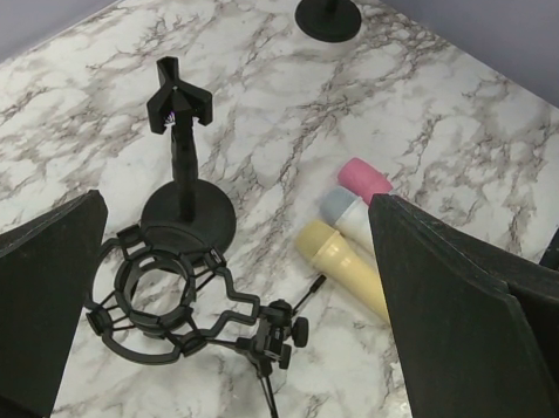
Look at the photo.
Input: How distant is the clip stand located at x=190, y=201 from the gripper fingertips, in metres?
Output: About 0.347 meters
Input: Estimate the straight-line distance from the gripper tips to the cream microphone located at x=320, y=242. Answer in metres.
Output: About 0.361 meters
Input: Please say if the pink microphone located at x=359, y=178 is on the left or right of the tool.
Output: Right
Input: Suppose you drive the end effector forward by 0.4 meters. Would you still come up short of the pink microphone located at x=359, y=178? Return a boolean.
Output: False
